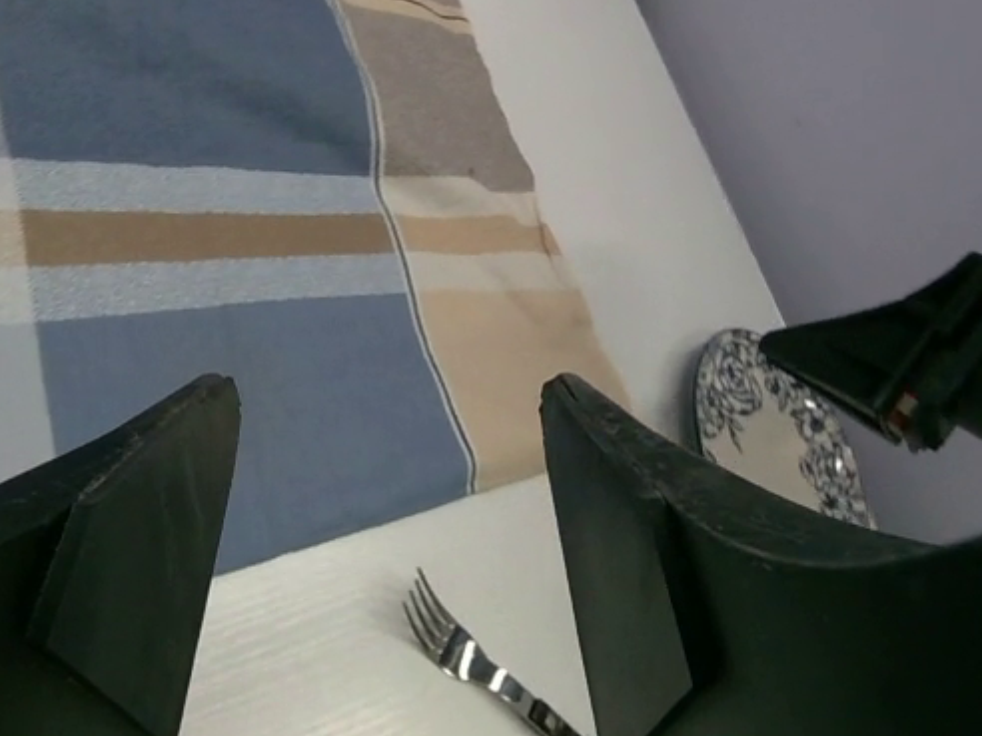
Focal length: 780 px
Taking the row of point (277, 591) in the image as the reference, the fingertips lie above it.
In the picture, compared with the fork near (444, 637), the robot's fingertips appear higher.
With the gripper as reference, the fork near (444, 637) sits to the right.
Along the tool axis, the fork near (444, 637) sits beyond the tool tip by 3.0 cm.
